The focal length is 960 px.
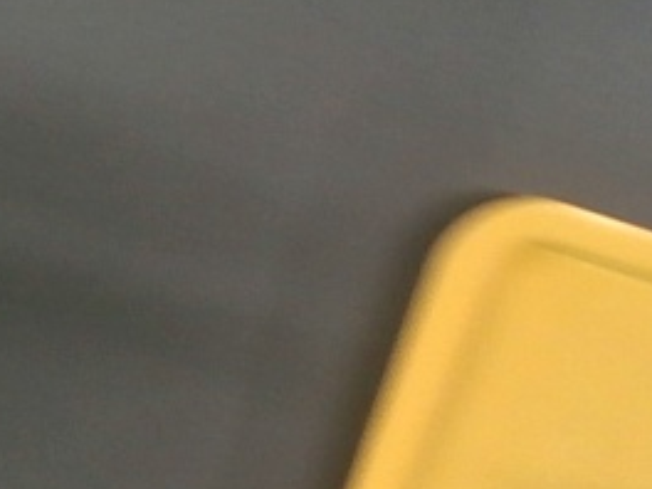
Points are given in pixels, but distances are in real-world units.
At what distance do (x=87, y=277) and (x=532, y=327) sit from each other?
0.181 metres

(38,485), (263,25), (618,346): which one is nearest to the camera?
(263,25)

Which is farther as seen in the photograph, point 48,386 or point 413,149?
point 48,386

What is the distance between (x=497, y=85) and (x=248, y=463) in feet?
0.614

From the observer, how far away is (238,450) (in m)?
0.406

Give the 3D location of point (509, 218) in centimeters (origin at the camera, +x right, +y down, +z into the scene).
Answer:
(6.5, -0.9, 34.5)

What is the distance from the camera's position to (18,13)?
0.365 m

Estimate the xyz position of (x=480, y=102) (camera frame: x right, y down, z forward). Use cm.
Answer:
(5.8, -5.3, 36.4)

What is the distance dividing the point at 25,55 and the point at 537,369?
0.237 metres

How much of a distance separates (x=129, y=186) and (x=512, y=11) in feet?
0.527

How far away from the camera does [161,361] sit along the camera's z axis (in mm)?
398

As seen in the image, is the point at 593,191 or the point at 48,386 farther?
the point at 48,386

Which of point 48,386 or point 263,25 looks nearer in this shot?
point 263,25

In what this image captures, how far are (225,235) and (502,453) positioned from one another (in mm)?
146

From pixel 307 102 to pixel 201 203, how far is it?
58mm

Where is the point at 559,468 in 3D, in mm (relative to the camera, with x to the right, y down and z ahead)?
(97, 94, 399)

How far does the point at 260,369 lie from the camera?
1.301 feet

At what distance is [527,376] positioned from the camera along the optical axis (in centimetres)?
38.9

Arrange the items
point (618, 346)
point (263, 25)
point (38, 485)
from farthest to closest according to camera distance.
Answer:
point (38, 485)
point (618, 346)
point (263, 25)

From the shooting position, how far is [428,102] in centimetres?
36.5

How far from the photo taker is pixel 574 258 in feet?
1.233

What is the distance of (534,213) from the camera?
0.345 meters

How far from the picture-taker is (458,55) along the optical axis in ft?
1.182
